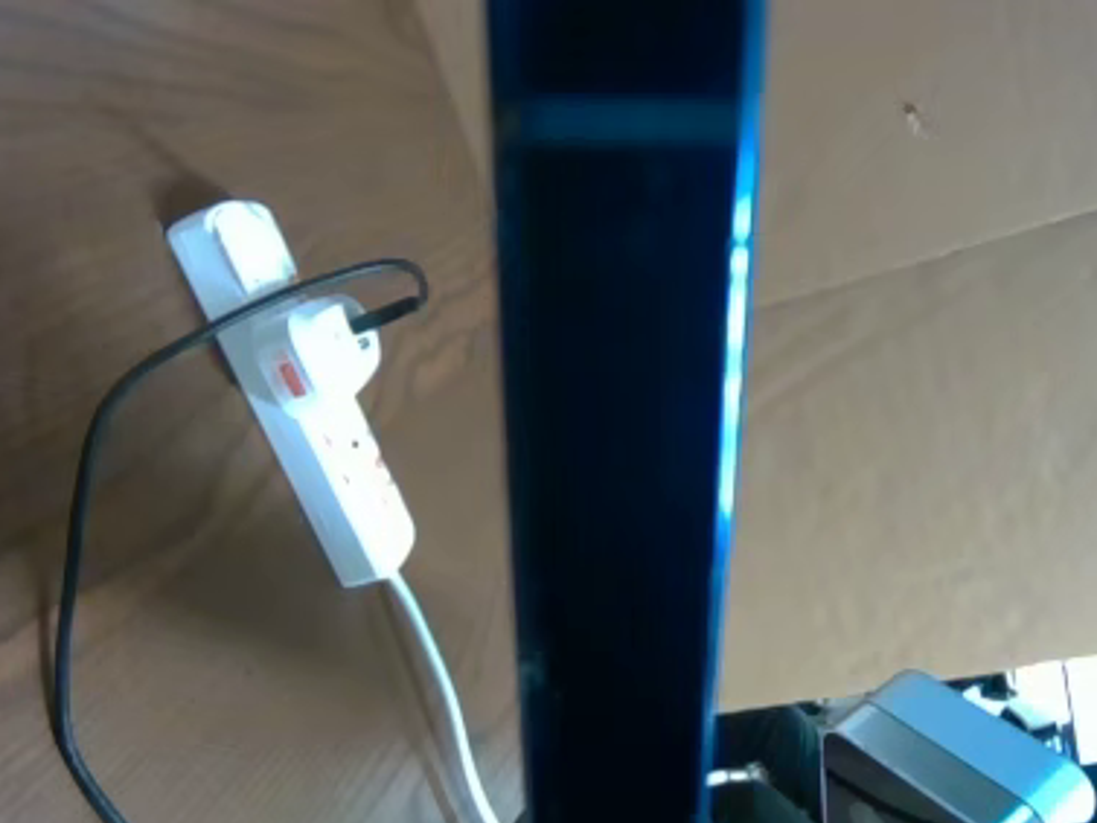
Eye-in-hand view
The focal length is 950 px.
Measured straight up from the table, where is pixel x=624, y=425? Around 11.7 inches.
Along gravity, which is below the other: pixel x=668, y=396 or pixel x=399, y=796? Pixel x=399, y=796.
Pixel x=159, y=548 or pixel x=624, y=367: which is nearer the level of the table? Pixel x=159, y=548.
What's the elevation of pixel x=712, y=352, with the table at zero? Around 11.9 inches.
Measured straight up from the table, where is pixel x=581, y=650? Around 11.5 inches.
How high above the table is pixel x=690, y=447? Around 11.8 inches.
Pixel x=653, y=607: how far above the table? Around 11.6 inches.
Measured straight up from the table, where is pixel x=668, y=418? Around 11.8 inches.
